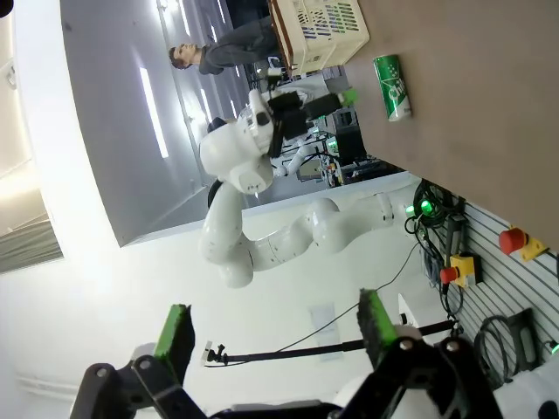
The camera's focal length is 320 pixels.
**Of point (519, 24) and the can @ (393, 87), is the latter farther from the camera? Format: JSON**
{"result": true}

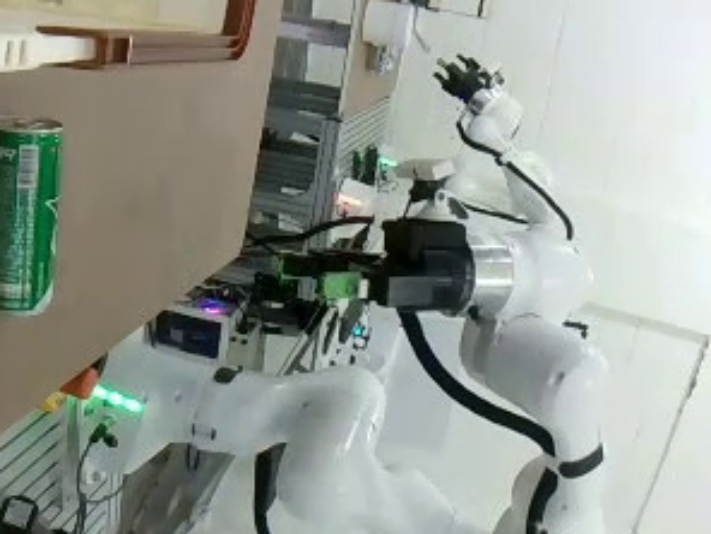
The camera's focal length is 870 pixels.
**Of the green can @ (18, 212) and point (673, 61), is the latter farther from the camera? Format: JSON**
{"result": true}

